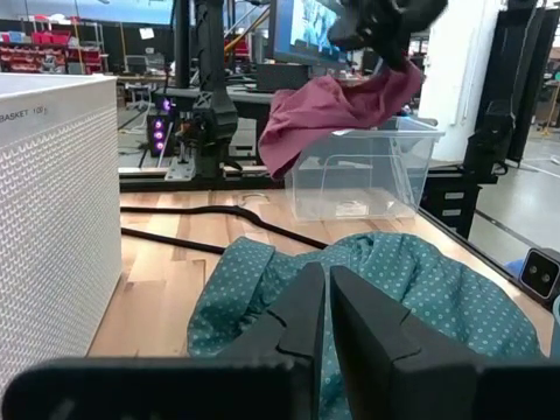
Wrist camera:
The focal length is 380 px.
Where in the image do you see any table, and how far from the camera (in inches)? Answer: (167, 298), 15.7 in
